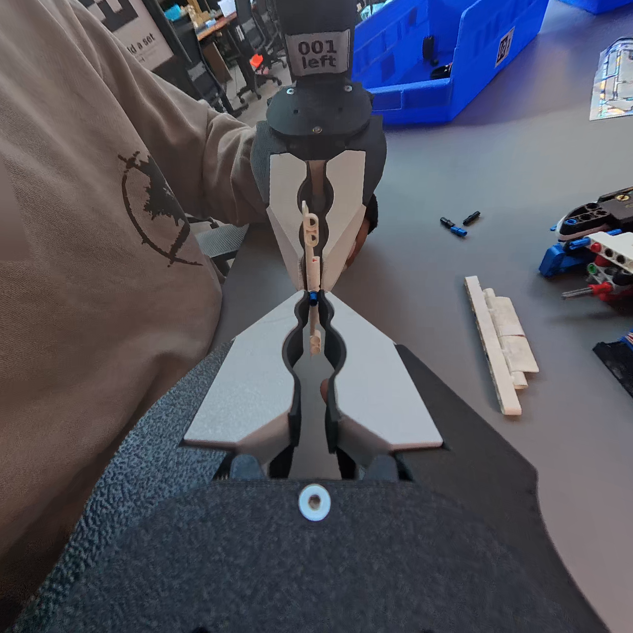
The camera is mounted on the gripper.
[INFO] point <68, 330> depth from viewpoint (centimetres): 18.2
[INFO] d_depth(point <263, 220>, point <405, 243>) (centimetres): 10.9
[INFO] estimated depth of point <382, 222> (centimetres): 28.6
